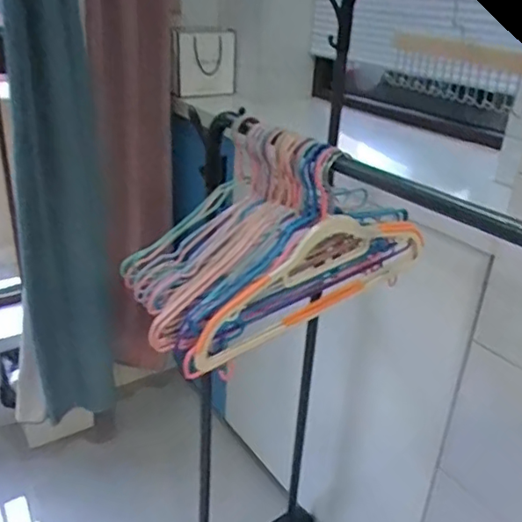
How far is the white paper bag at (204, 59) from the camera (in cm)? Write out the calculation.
Opposite edges: (204, 30), (204, 97)
Actual size ~ 19.4 cm
Apparent size = 97 - 30 = 67 px
Focal length ~ 560 px
Distance = focal length * actual size / apparent size = 560 * 19.4 / 67 = 162.1 cm
